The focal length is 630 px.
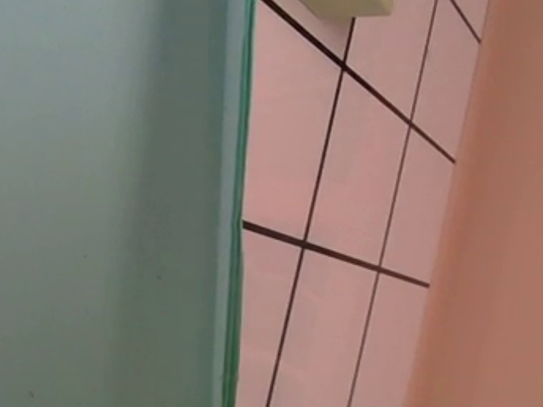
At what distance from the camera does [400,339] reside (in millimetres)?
465

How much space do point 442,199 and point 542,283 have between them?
9.8 cm

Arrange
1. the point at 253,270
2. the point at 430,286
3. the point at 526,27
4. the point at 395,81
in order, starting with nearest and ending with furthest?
the point at 253,270 < the point at 395,81 < the point at 430,286 < the point at 526,27

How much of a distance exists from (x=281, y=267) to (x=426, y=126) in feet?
0.622

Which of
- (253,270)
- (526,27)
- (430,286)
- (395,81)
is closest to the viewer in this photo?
(253,270)

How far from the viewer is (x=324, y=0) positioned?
301mm

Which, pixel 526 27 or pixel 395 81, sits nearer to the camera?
pixel 395 81

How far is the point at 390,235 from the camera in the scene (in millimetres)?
428

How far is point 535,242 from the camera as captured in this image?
19.81 inches

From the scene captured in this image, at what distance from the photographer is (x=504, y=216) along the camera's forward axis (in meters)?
0.519

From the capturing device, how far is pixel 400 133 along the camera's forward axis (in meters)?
0.419

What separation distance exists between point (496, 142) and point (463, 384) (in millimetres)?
198

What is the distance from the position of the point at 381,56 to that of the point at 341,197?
9.0 cm

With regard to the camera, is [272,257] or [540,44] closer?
[272,257]

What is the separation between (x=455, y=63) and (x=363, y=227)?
0.559ft

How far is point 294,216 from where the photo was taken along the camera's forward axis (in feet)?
1.070

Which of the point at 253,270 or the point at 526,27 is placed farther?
the point at 526,27

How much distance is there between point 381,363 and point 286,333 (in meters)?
0.136

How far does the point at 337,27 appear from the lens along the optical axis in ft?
1.113

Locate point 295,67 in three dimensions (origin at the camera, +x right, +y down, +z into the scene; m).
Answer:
(0.011, -0.066, 0.311)

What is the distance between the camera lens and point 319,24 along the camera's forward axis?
0.324 m

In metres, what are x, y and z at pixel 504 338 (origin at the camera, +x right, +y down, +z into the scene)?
(0.180, 0.105, 0.499)

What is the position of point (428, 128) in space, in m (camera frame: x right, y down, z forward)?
(0.110, -0.053, 0.458)
